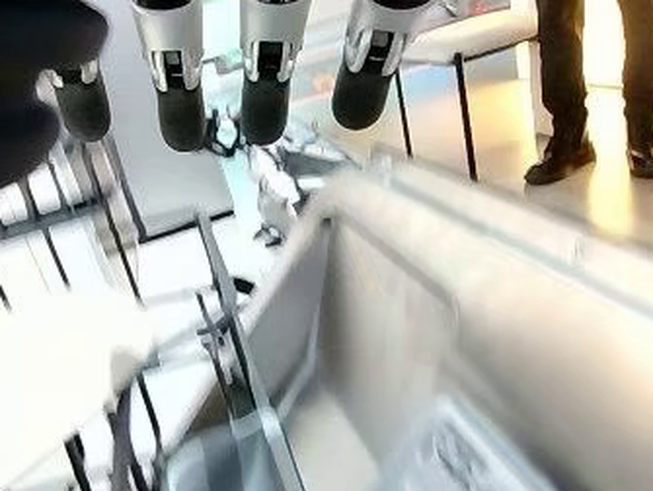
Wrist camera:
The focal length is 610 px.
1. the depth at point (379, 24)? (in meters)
0.140 meters
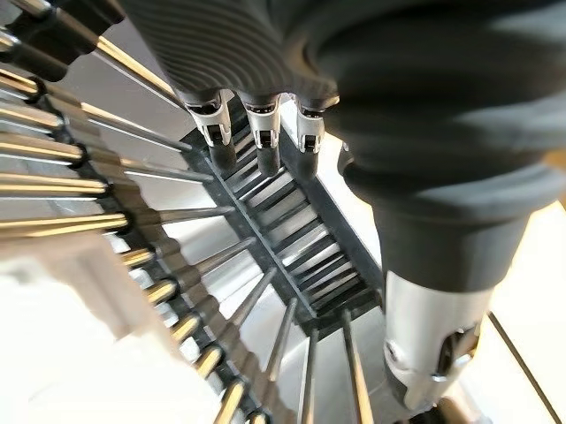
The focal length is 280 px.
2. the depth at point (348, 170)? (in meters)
0.069 meters
